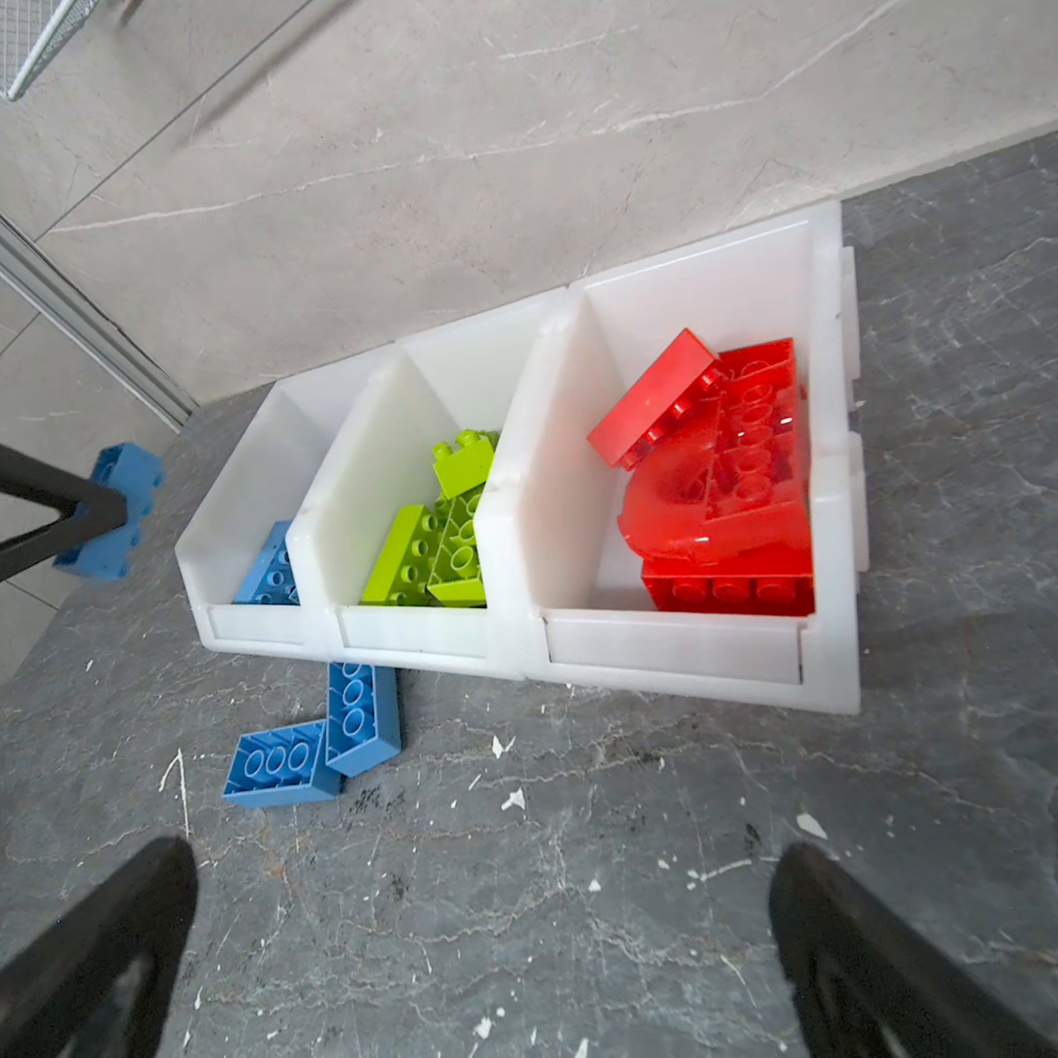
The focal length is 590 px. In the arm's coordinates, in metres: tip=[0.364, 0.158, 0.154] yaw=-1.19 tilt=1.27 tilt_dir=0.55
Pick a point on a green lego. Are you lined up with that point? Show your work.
Green lego: at (465, 465)
Where the gripper would land, going straight down: (699, 995)
Gap right in the image ≈ -0.055 m
Gap up in the image ≈ 0.208 m
Image right, in the arm's axes = (cos(yaw), sin(yaw)) = (cos(-1.19), sin(-1.19)) = (0.372, -0.928)
Image up, in the arm's axes = (-sin(yaw), cos(yaw)) = (0.928, 0.372)
Move = gap right · image right + gap up · image up = -0.055 · (0.372, -0.928) + 0.208 · (0.928, 0.372) = (0.173, 0.128) m
Goal = tip + move = (0.364, 0.158) + (0.173, 0.128) = (0.537, 0.286) m
Distance to move = √(0.173² + 0.128²) = 0.215 m
Lined up (within 0.02 m)? 0.215 ≥ 0.02, so no
